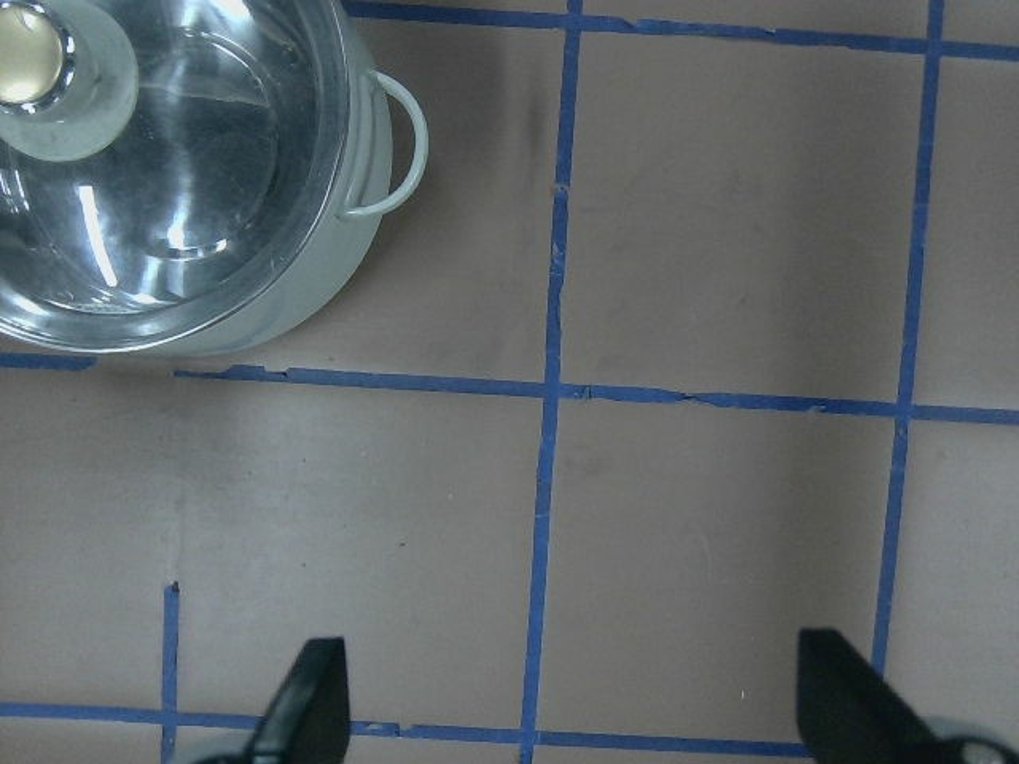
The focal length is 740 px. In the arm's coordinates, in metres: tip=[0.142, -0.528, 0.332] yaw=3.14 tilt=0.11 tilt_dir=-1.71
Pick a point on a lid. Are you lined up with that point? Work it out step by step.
Lid: at (175, 131)
Where the gripper would land: (525, 468)
Error right in the picture ≈ -0.184 m
Error up in the picture ≈ 0.196 m
Picture right, in the arm's axes = (cos(yaw), sin(yaw)) = (cos(3.14), sin(3.14)) = (-1.000, 0.002)
Picture up, in the arm's axes = (-sin(yaw), cos(yaw)) = (-0.002, -1.000)
Move = error right × picture right + error up × picture up = -0.184 × (-1.000, 0.002) + 0.196 × (-0.002, -1.000) = (0.184, -0.196) m
Goal = tip + move = (0.142, -0.528) + (0.184, -0.196) = (0.326, -0.724) m
Distance to move = √(0.184² + (-0.196)²) = 0.269 m
Lined up (within 0.02 m)? 0.269 ≥ 0.02, so no
